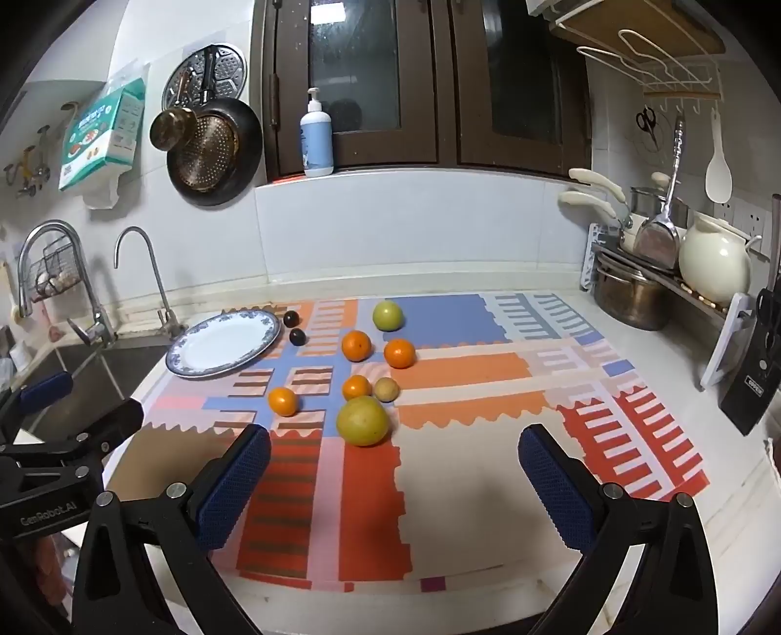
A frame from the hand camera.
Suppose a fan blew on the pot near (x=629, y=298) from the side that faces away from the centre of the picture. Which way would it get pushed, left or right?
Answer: left
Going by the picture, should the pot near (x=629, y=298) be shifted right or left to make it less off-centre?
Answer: left
